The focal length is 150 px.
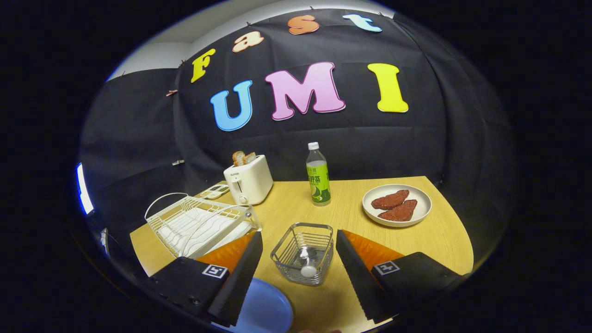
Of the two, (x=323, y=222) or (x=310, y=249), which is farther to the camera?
(x=323, y=222)

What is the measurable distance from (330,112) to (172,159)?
1.18m

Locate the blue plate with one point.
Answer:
(266, 310)

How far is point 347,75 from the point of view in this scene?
1.703 ft

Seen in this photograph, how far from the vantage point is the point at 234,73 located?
0.63 meters

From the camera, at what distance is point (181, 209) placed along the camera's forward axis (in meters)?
0.54

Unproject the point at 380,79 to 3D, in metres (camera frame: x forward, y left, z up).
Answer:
(0.483, -0.363, 0.485)

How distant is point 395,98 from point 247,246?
763 mm

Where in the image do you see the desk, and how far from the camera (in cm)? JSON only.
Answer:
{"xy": [351, 217], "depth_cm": 36.8}

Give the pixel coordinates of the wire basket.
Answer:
(303,252)

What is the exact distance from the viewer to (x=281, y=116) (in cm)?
66.7

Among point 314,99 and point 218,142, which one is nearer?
point 314,99

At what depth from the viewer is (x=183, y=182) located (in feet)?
3.15

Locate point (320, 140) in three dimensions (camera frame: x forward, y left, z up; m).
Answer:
(0.662, -0.092, 0.167)

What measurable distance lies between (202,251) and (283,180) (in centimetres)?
60.8

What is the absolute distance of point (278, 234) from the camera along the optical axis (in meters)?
0.35

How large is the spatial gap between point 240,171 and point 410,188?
0.55m

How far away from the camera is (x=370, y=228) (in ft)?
1.00

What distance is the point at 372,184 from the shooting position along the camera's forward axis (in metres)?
0.51

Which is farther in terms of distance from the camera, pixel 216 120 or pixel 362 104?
pixel 216 120
